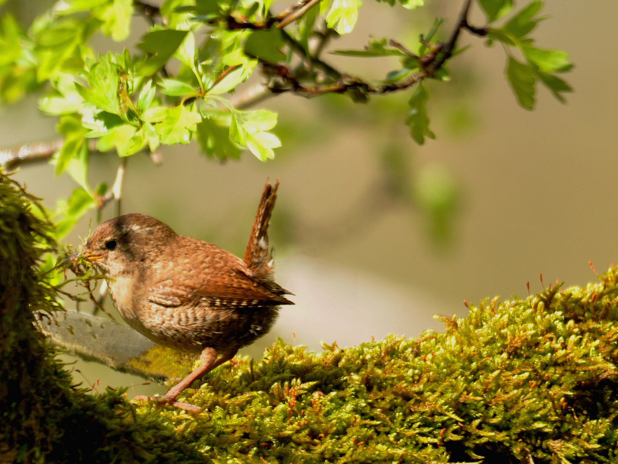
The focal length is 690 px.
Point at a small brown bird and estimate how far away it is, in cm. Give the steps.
Position in the image: (190, 286)
Opposite edges: (84, 247), (274, 318)
Apparent size = √((274 − 84)² + (318 − 247)²) = 203 px
Actual size ≈ 6.5 cm
Distance = focal length × actual size ÷ apparent size = 690 × 6.5 ÷ 203 = 22.1 cm
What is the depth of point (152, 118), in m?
0.179
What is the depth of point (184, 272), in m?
0.223
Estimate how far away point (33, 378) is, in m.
0.156
